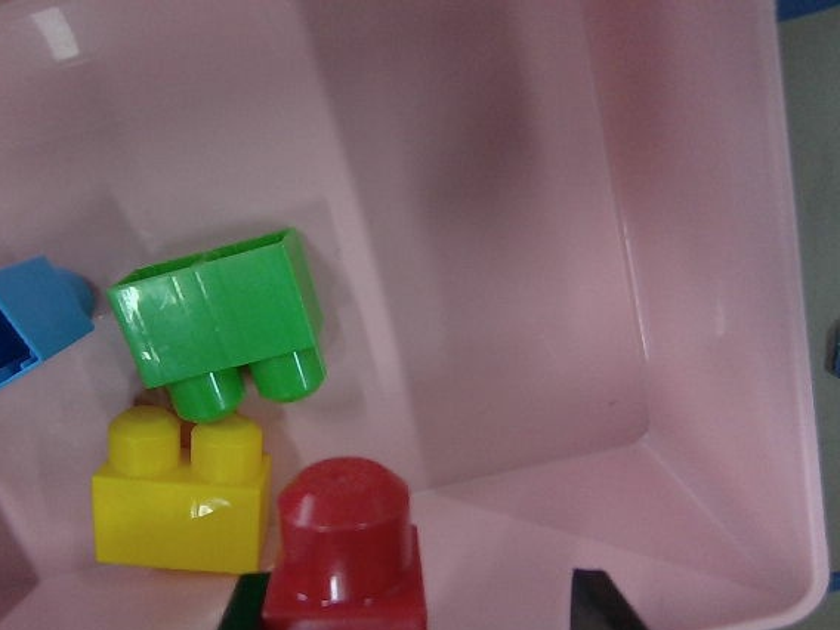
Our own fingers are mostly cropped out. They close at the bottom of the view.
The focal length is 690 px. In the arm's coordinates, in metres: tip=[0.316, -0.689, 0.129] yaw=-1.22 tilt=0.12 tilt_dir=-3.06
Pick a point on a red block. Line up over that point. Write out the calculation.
Red block: pixel (343, 590)
Spot straight below the gripper: (420, 602)
Offset right in the image ≈ -0.017 m
Offset up in the image ≈ 0.013 m
Image right, in the arm's axes = (cos(yaw), sin(yaw)) = (cos(-1.22), sin(-1.22)) = (0.344, -0.939)
Image up, in the arm's axes = (-sin(yaw), cos(yaw)) = (0.939, 0.344)
Move = offset right * image right + offset up * image up = -0.017 * (0.344, -0.939) + 0.013 * (0.939, 0.344) = (0.006, 0.020) m
Goal = tip + move = (0.316, -0.689) + (0.006, 0.020) = (0.322, -0.669) m
Length of the move = sqrt(0.006^2 + 0.020^2) = 0.021 m
Lined up already (within 0.02 m)? 0.021 >= 0.02, so no
